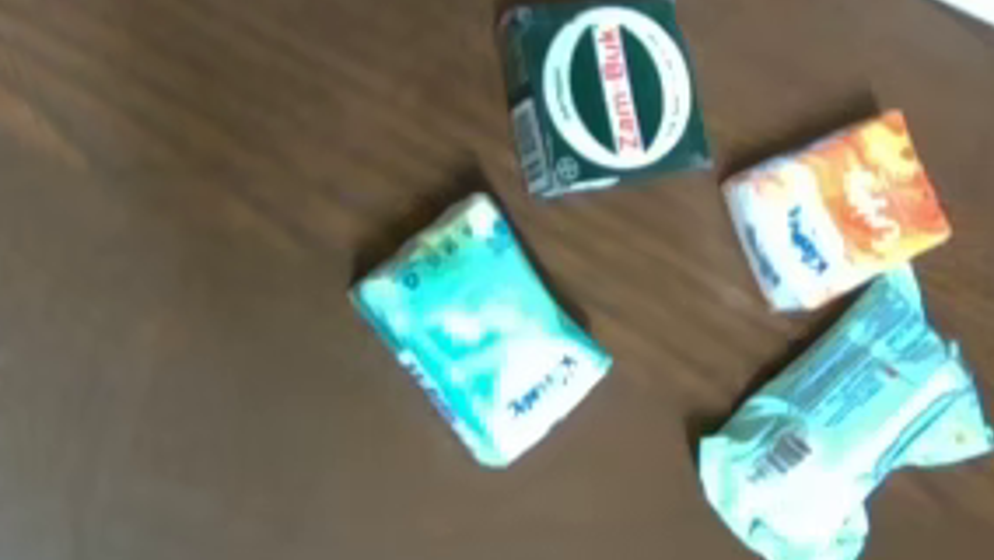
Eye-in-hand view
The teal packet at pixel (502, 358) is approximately 2 inches in width.
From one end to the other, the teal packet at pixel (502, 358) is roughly 3 inches.
